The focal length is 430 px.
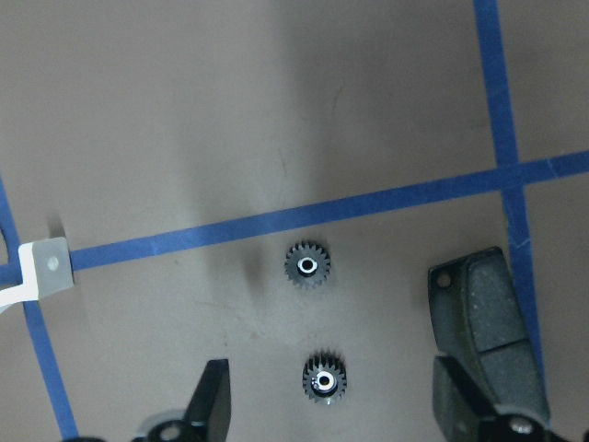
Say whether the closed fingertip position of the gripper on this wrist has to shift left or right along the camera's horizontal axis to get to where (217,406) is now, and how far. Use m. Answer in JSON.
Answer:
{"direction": "left", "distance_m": 0.035}

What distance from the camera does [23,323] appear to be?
0.751ft

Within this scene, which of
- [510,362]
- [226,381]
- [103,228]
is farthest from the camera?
[103,228]

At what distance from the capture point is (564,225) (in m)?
0.208

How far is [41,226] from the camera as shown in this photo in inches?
8.76

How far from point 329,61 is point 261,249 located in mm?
98

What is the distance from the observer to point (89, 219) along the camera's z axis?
22.1 centimetres

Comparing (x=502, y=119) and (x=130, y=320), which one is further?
(x=130, y=320)

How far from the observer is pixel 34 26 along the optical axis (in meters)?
0.209

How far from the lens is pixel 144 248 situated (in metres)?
0.221

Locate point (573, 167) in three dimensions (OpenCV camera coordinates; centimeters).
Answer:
(13.2, -2.6, 20.4)

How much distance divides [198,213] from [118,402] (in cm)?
11.6

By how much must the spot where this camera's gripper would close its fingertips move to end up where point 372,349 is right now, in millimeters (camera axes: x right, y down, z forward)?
(27, 9, 62)

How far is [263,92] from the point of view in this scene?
208mm

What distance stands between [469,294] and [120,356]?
0.602ft

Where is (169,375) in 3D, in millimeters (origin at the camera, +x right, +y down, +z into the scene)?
(-70, 84, 231)

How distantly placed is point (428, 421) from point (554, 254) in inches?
4.26

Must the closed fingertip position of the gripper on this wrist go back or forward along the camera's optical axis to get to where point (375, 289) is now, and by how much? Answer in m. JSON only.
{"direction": "forward", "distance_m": 0.057}

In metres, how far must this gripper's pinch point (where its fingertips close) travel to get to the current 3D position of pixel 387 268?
0.073

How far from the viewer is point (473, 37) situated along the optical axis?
19.9cm

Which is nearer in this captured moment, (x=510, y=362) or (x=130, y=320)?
(x=510, y=362)

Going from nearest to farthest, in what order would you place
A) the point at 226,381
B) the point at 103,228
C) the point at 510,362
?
the point at 226,381 → the point at 510,362 → the point at 103,228

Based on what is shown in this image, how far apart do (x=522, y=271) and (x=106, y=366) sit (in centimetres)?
22.3

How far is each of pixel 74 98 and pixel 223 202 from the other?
0.091 m

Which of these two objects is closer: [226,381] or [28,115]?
[226,381]

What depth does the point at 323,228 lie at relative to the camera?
215mm

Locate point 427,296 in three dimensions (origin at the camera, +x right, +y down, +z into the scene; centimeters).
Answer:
(6.5, 3.9, 21.6)
